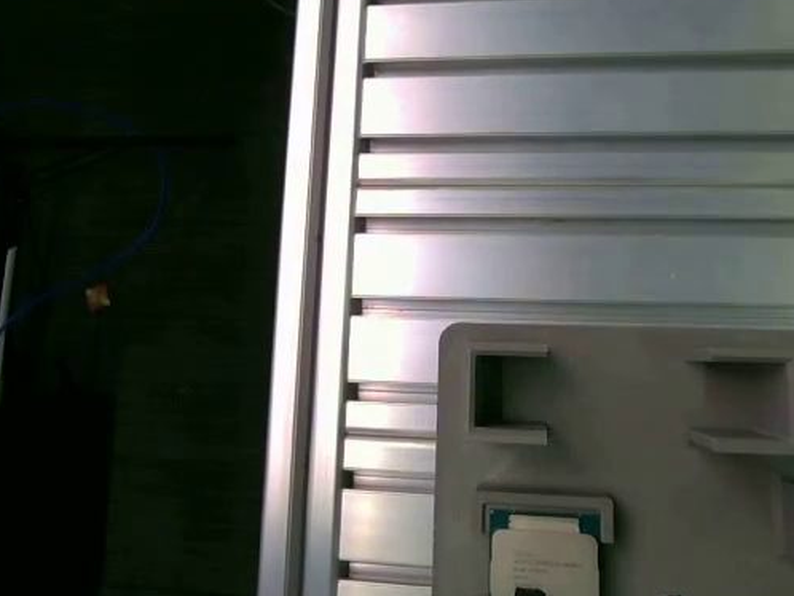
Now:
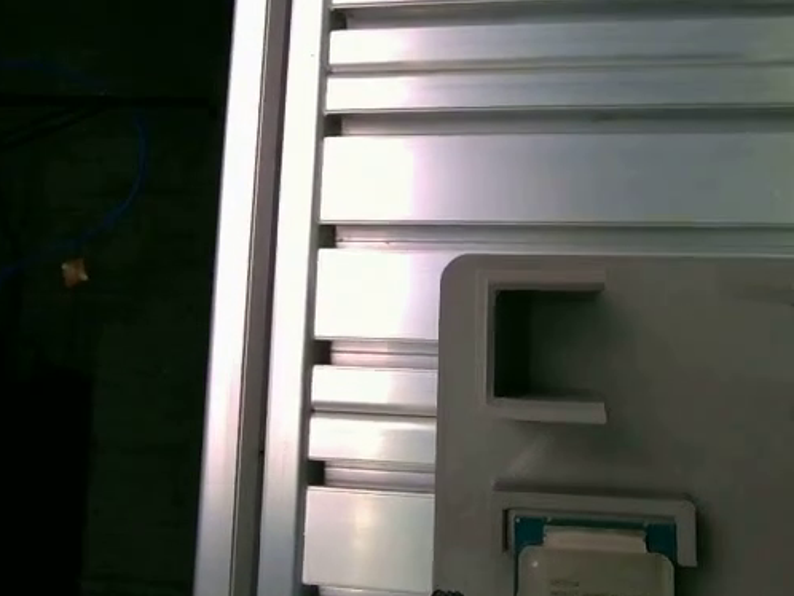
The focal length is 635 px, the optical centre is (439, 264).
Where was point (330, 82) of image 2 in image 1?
[359, 192]
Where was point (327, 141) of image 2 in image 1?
[357, 236]
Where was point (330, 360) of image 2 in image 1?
[359, 397]
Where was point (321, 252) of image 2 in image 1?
[352, 318]
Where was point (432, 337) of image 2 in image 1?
[434, 381]
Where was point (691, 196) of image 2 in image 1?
[622, 279]
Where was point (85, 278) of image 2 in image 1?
[107, 303]
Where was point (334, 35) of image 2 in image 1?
[361, 157]
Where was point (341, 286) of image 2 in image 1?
[368, 343]
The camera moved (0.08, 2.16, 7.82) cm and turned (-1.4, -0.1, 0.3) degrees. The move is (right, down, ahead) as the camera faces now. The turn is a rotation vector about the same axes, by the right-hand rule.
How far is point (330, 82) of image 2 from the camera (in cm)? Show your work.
Same point in image 1: (359, 192)
Lens distortion: small
With the camera's turn undone = (359, 192) rotated by (1.4, 0.1, -0.3) degrees = (359, 177)
Shift in y = 177 − 82 = 95 px
Pixels from centre = 177 − 264 = -87 px
Depth = (focal length × move down − pixels from centre × move ahead) / shift = (635 × 2.16 − (-87) × 7.82) / 95 = (1371.6 − (-680.34)) / 95 = 2051.94 / 95 = 21.6 cm
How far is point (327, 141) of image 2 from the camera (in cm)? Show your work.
Same point in image 1: (357, 236)
Lens distortion: small
With the camera's turn undone = (357, 236) rotated by (1.4, 0.1, -0.3) degrees = (358, 221)
Shift in y = 221 − 141 = 80 px
Pixels from centre = 221 − 264 = -43 px
Depth = (focal length × move down − pixels from centre × move ahead) / shift = (635 × 2.16 − (-43) × 7.82) / 80 = (1371.6 − (-336.26)) / 80 = 1707.86 / 80 = 21.3 cm
